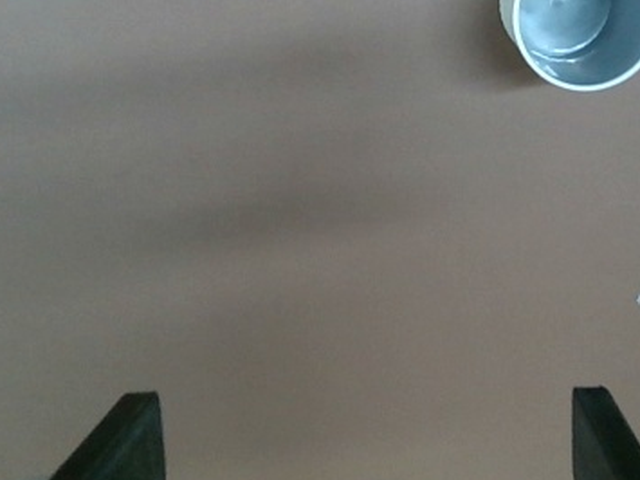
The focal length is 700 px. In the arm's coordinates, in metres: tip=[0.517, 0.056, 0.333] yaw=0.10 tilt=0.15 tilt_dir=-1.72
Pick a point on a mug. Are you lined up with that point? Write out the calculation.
Mug: pixel (585, 13)
Where the gripper would land: (413, 105)
Offset right in the picture ≈ 0.111 m
Offset up in the picture ≈ 0.064 m
Picture right, in the arm's axes = (cos(yaw), sin(yaw)) = (cos(0.10), sin(0.10)) = (0.995, 0.100)
Picture up, in the arm's axes = (-sin(yaw), cos(yaw)) = (-0.100, 0.995)
Move = offset right × picture right + offset up × picture up = 0.111 × (0.995, 0.100) + 0.064 × (-0.100, 0.995) = (0.104, 0.075) m
New position = tip + move = (0.517, 0.056) + (0.104, 0.075) = (0.621, 0.131) m
Length of the move = √(0.104² + 0.075²) = 0.128 m
Lined up (within 0.02 m)? 0.128 ≥ 0.02, so no
